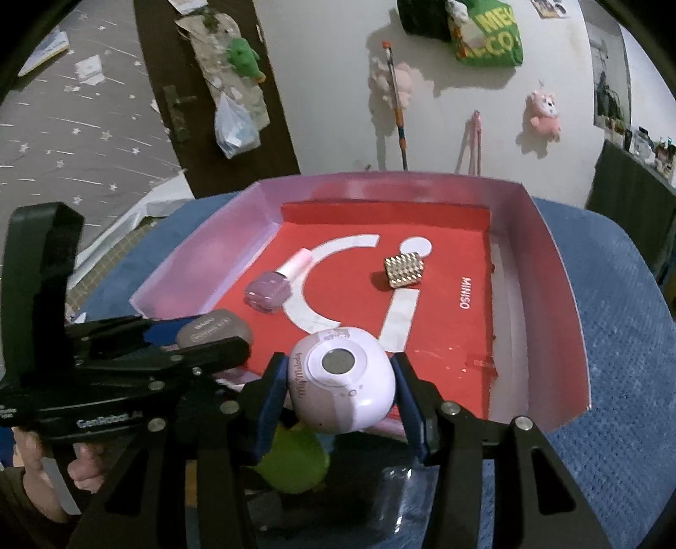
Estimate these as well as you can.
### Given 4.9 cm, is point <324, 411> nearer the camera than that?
No

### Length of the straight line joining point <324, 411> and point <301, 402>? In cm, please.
~1.1 cm

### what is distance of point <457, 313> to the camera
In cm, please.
Roughly 18.8 cm.

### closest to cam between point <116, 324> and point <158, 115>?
That's point <116, 324>.

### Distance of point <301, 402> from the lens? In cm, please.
Estimated at 9.8 cm.

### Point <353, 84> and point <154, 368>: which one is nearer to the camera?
Point <154, 368> is closest.

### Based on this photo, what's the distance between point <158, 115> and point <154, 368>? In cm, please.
Approximately 95.3 cm.

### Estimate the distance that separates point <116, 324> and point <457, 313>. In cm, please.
Around 26.5 cm, point to point.

